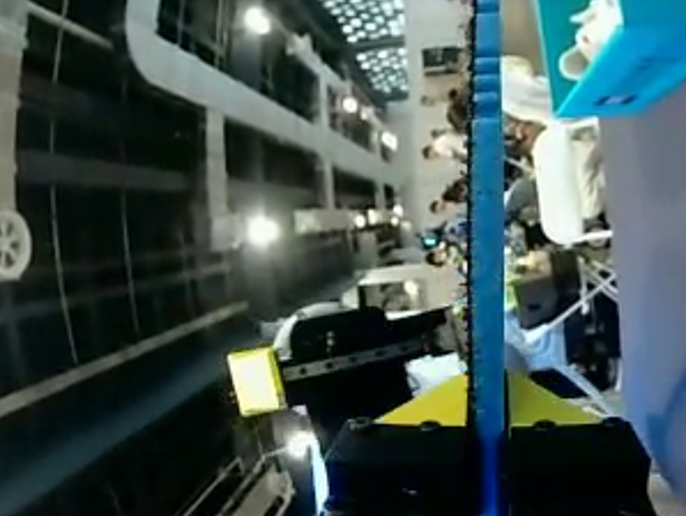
Question: Which of the two, the point at (x=233, y=125) or the point at (x=546, y=111), is further from the camera?
Answer: The point at (x=233, y=125).

Question: how far away is the point at (x=328, y=178) from the camera in this shot
(Unit: metres)
Answer: About 7.77 meters.

Question: Does the point at (x=208, y=236) sit beyond the 5.1 meters mark from the camera? (Y/N)
Answer: Y.

Question: What is the true 3D distance from the point at (x=208, y=236) to the point at (x=546, y=111)? (Unit: metres)
Answer: About 5.46 meters.

Question: How do the point at (x=148, y=141) and the point at (x=111, y=441) compare, which is closer to the camera?
Answer: The point at (x=111, y=441).

Question: In this picture, how far from the camera is the point at (x=576, y=173)? (Unit: metres)
Answer: About 1.57 meters.

Question: Calculate the distance from the point at (x=148, y=141) to the point at (x=328, y=178). (Unit: metres)
Answer: About 3.17 meters.

